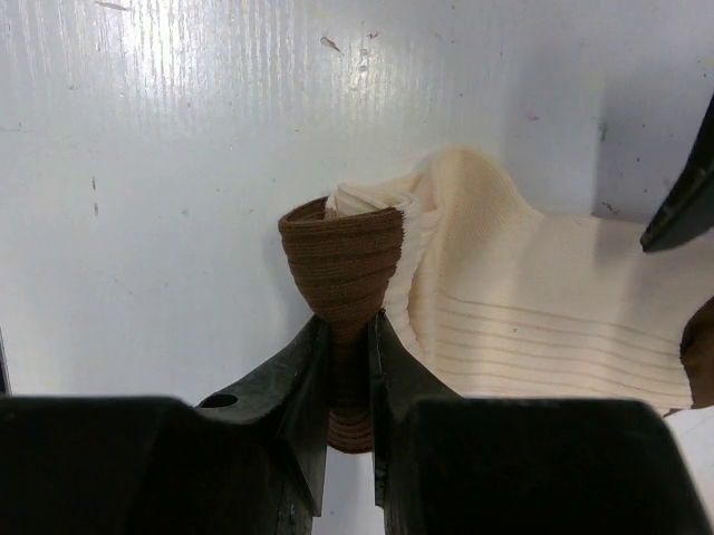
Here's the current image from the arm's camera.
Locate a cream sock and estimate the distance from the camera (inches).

(536,312), 6.7 inches

